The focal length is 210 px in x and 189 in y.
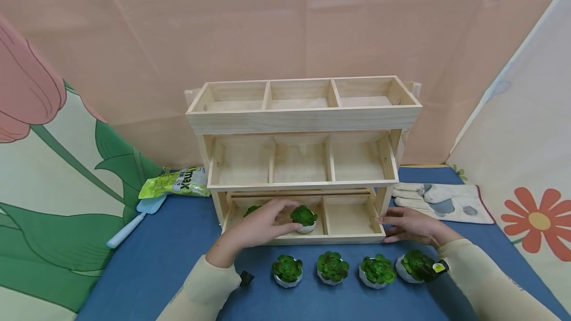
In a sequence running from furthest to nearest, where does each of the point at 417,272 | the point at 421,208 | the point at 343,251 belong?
the point at 421,208, the point at 343,251, the point at 417,272

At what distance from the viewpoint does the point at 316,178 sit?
19.21 inches

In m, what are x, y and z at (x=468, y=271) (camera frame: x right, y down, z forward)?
(0.316, 0.217, 0.374)

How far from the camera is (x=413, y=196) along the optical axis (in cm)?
62.8

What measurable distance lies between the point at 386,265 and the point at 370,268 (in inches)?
1.37

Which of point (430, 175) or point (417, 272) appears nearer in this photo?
point (417, 272)

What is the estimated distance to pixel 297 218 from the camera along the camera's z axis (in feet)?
1.76

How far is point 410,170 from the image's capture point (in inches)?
28.72

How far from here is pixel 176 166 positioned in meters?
0.74

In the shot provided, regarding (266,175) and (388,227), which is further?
(388,227)

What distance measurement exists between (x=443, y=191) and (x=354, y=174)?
1.191 feet

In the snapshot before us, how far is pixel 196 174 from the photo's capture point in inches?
26.80

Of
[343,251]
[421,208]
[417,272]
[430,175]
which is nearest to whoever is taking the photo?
[417,272]

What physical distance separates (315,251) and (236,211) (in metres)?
0.25

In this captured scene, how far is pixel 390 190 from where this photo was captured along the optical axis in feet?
1.63

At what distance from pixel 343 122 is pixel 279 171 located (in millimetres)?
198

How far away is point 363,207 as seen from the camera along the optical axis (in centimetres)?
60.2

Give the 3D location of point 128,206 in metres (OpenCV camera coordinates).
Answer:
(-0.460, 0.145, 0.605)

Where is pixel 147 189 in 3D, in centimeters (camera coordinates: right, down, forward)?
(-42.8, 9.7, 63.7)

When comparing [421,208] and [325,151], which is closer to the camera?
[325,151]

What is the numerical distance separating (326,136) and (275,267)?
33.8 centimetres

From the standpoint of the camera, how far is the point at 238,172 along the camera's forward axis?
19.89 inches

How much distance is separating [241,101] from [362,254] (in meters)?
0.49
